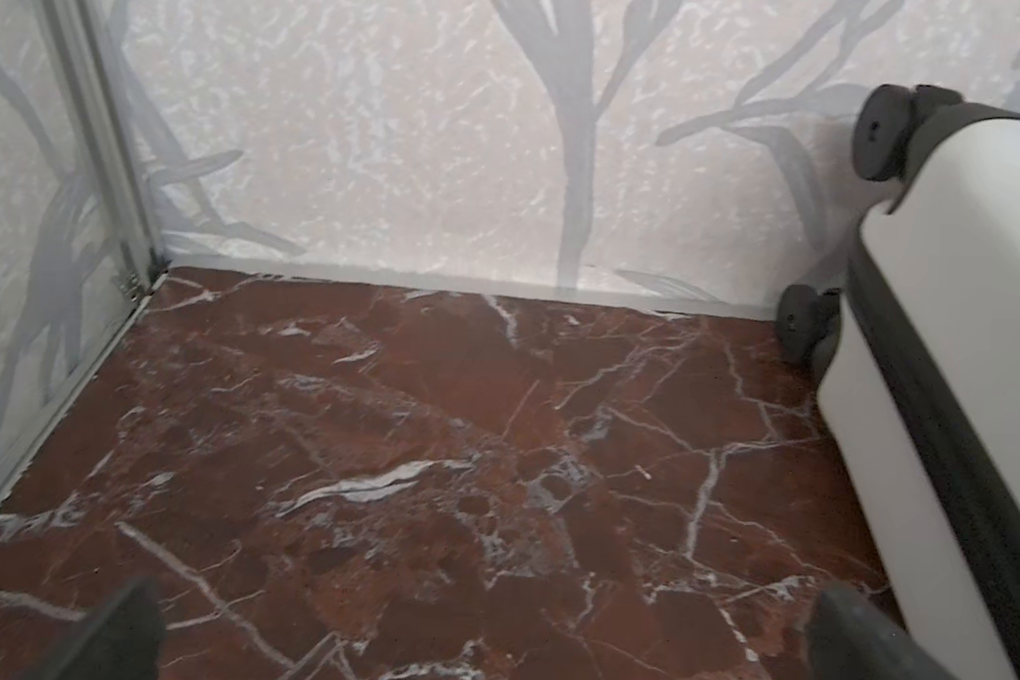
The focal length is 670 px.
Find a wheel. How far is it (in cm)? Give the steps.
Location: (884, 126)
Edges: (871, 179), (894, 85)
Span in pixels = sqrt((894 - 871)^2 + (179 - 85)^2) = 97 px
Real span: about 5.7 cm
Distance = focal length * real span / span in pixels = 670 * 5.7 / 97 = 39.4 cm
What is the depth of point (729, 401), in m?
0.490
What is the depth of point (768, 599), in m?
0.376
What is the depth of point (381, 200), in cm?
58.5
